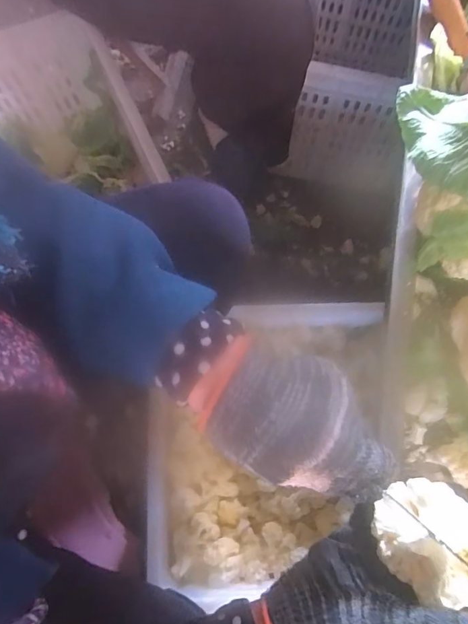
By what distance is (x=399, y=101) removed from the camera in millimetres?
385

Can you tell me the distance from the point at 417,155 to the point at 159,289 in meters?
0.238

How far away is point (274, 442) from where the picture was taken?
0.790ft

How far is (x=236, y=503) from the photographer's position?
549 millimetres

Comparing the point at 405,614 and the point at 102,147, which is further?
the point at 102,147

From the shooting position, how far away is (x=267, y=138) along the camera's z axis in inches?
30.38

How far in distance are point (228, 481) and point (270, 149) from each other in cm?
57.1

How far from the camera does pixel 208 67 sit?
0.660 meters

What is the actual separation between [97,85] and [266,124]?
30.4 centimetres

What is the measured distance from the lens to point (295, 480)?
247 mm

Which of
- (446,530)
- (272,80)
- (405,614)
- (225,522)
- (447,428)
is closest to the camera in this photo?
(405,614)

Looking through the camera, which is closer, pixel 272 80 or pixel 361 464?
pixel 361 464

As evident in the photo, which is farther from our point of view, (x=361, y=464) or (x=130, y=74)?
(x=130, y=74)

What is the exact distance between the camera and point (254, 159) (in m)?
0.846

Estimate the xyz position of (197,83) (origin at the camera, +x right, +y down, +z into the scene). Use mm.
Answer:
(-54, -350, 706)

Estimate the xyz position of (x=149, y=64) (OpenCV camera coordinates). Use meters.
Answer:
(-0.182, -0.537, 1.008)

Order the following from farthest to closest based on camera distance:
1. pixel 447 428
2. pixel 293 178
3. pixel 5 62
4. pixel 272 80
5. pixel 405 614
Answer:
1. pixel 293 178
2. pixel 5 62
3. pixel 272 80
4. pixel 447 428
5. pixel 405 614

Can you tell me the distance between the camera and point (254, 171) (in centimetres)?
87.9

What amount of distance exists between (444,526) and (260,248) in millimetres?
706

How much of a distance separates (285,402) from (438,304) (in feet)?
0.870

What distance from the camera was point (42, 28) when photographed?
2.377ft

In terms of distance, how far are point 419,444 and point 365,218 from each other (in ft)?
1.904

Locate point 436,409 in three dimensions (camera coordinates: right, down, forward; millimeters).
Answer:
(187, 91, 384)
